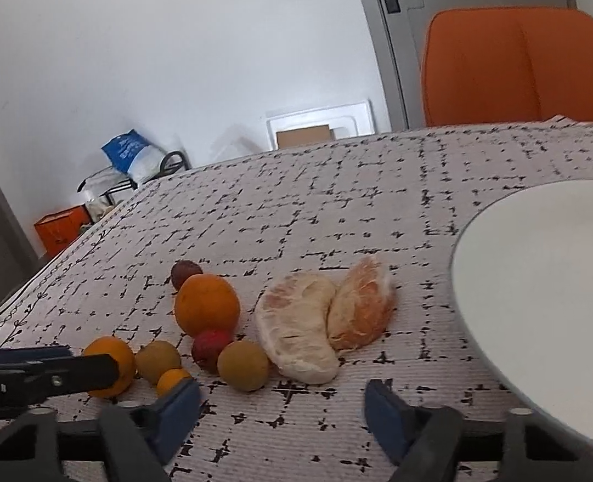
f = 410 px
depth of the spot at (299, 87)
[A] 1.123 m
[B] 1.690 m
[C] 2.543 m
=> [B] 1.690 m
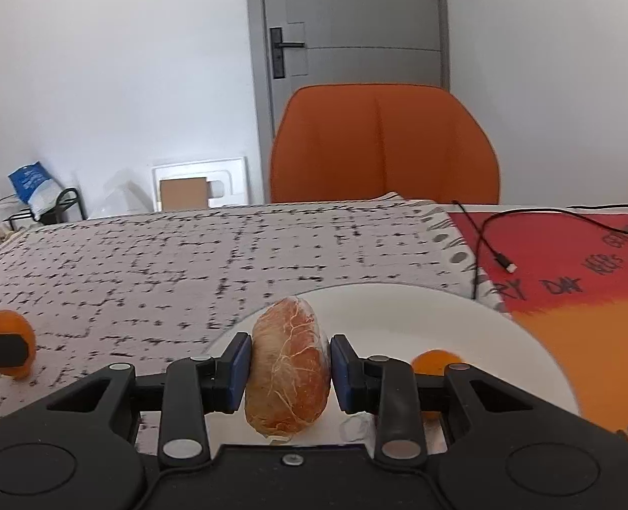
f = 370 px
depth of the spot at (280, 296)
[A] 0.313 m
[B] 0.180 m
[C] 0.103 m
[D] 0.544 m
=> [A] 0.313 m
